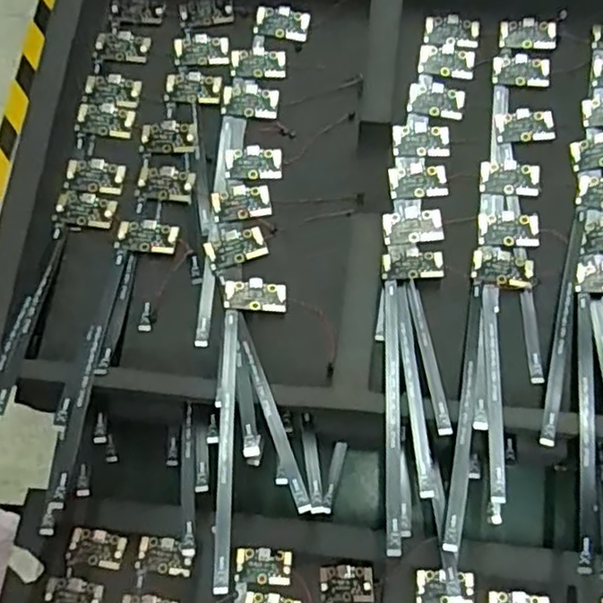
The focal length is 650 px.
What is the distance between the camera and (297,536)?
1.340 feet

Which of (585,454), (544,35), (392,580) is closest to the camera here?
(585,454)

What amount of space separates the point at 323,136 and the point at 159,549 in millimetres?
295

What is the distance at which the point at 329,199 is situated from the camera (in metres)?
0.42

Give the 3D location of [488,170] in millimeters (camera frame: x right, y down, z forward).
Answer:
(121, -84, 416)

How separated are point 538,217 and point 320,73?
0.581 feet

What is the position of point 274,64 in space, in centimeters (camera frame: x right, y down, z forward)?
(-1.8, -16.4, 45.9)

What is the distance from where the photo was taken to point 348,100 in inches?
17.38

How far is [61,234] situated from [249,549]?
0.775ft

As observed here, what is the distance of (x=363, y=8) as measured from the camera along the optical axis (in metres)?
0.45

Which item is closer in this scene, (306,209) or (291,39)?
(306,209)

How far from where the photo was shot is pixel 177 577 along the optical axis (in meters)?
0.42

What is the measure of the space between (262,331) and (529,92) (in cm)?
24.0

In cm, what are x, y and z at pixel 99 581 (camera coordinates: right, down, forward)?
(-13.2, 18.4, 42.4)

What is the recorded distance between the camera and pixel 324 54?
0.46 meters

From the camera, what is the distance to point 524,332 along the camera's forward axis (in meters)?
0.38

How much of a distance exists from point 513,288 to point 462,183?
7.9 cm

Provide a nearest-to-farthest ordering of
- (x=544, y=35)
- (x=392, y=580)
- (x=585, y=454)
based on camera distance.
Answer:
1. (x=585, y=454)
2. (x=392, y=580)
3. (x=544, y=35)

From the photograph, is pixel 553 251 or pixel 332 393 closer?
pixel 332 393

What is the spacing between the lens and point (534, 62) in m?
0.44

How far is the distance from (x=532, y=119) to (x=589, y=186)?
0.197 ft

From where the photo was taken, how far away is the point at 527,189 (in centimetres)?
40.8

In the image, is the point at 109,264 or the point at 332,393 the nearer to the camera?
the point at 332,393
